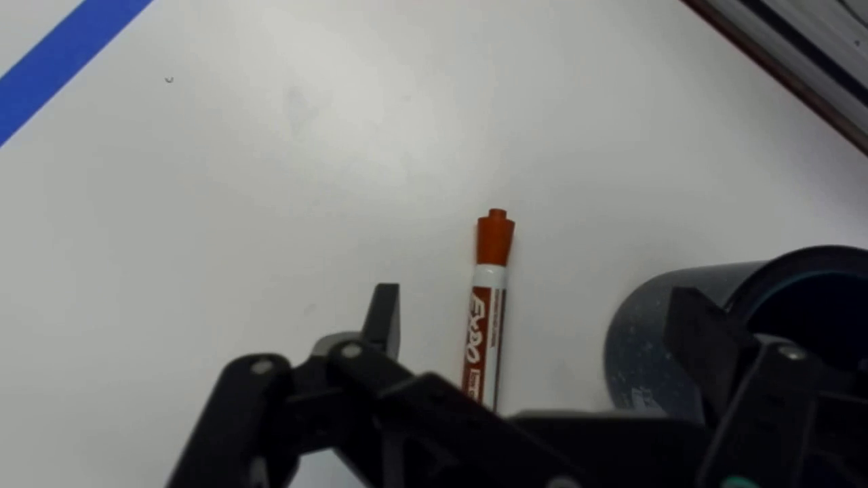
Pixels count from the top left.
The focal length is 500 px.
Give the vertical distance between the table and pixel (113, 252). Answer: Approx. 0.0 cm.
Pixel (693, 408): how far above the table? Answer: Approx. 8.4 cm.
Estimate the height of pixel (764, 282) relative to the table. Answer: Approx. 9.2 cm.
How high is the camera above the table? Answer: Approx. 25.3 cm.
